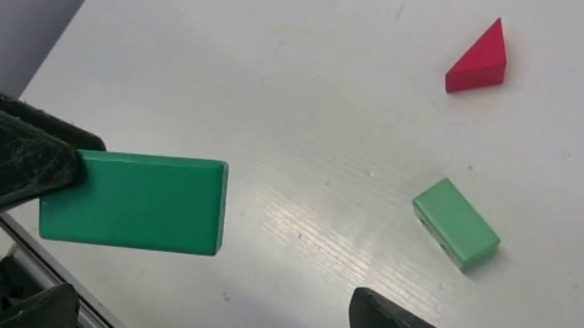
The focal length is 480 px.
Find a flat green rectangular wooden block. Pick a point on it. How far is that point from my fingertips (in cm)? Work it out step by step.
Where the fingertips would meet: at (210, 299), depth ≈ 14.9 cm
Flat green rectangular wooden block: at (135, 203), depth ≈ 15.3 cm
Forward = object depth - fingertip depth = 15.3 - 14.9 = 0.4 cm
Right of the fingertips ≈ -2.4 cm
Down from the fingertips ≈ -3.0 cm
Distance = sqrt(forward^2 + right^2 + down^2) = sqrt(0.4^2 + (-2.4)^2 + (-3.0)^2) = 3.9 cm
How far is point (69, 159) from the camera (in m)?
0.15
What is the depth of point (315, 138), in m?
0.43
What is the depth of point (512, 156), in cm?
35.9
